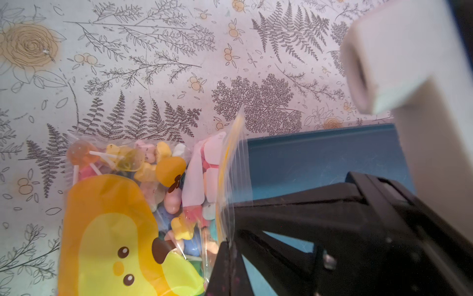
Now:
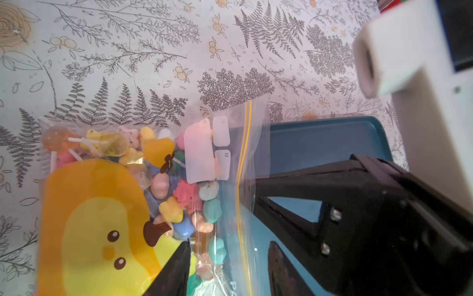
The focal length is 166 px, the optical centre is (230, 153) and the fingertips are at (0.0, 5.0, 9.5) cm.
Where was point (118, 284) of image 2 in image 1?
out of view
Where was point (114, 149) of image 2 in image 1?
[130, 165]
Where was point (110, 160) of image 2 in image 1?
[125, 176]
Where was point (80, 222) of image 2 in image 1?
[95, 237]
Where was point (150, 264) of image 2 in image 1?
[158, 282]
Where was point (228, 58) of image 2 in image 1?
[244, 65]
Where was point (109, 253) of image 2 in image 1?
[119, 268]
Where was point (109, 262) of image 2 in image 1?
[118, 278]
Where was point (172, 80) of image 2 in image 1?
[186, 91]
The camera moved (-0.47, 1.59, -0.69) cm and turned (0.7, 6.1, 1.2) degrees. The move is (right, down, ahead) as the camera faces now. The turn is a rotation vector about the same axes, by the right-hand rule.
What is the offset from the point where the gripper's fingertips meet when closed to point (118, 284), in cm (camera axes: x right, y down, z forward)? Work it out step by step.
In image 1: out of view, so can't triangulate
Estimated depth: about 11.8 cm
Right of the camera: about -8.0 cm
Down from the camera: about 8.8 cm
From the fingertips = (right, down, depth) - fingertips = (-8.0, 8.8, 11.8) - (0.0, 5.0, 9.5) = (-8.0, 3.8, 2.3) cm
Would the fingertips close on that exact spot? no
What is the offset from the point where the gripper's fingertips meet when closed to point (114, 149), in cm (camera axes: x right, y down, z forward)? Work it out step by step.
In image 1: (130, 165)
Lens distortion: small
With the camera's turn undone = (130, 165) rotated by (-0.7, -6.1, -1.2) degrees = (104, 170)
Shift in y = 170 - 149 = 21 px
Pixels from centre = 170 - 153 = 17 px
Depth = (focal length * move down - pixels from centre * move ahead) / shift = (166 * 1.59 - 17 * (-0.69)) / 21 = (263.94 - (-11.73)) / 21 = 275.67 / 21 = 13.1 cm
Right of the camera = (x - centre x) * depth / focal length = (114 - 230) * 13.1 / 166 = -9.2 cm
Down from the camera = (y - centre y) * depth / focal length = (149 - 153) * 13.1 / 166 = -0.3 cm
From the fingertips = (right, down, depth) - fingertips = (-9.2, -0.3, 13.1) - (0.0, 5.0, 9.5) = (-9.2, -5.3, 3.6) cm
Would the fingertips close on that exact spot? no
